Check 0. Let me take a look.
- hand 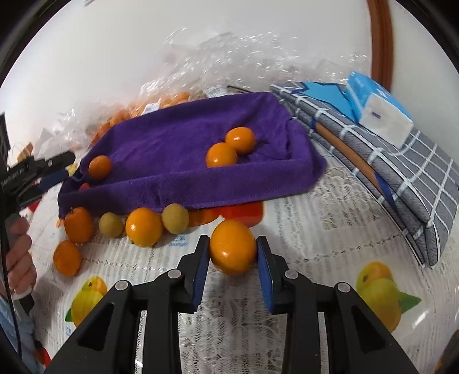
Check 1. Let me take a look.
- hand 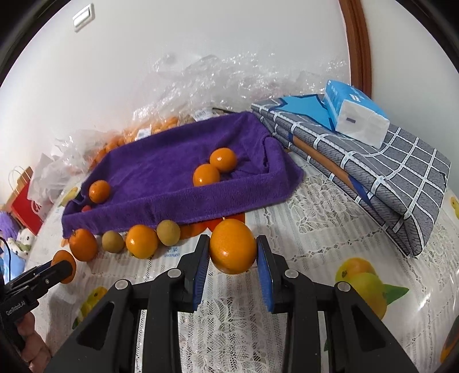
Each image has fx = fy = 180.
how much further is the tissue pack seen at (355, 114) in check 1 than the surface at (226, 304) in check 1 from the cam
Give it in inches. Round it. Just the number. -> 3
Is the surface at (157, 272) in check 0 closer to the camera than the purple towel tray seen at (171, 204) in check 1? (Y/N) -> Y
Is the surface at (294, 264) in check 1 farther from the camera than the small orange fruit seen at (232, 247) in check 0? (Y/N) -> Y
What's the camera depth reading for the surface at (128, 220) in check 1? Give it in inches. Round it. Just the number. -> 7
